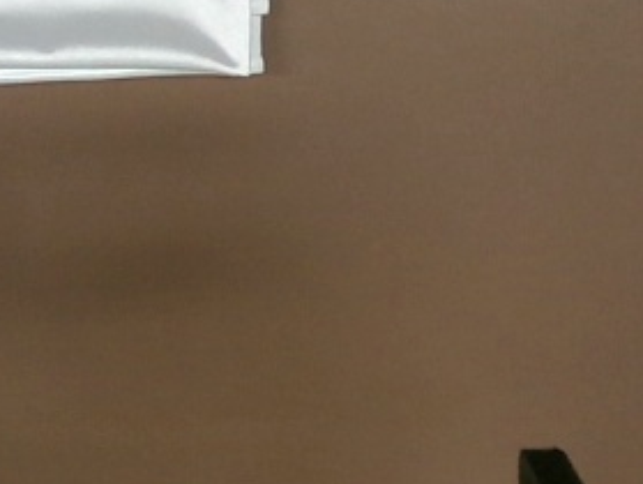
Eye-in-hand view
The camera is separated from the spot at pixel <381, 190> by 23.6 inches.
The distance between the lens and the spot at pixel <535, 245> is 23.9 inches.
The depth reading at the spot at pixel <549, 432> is 25.1 inches.
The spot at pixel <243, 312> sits 24.4 inches from the camera.
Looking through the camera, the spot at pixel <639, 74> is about 22.8 inches away.
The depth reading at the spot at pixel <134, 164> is 23.5 inches.
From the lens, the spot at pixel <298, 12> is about 22.5 inches away.
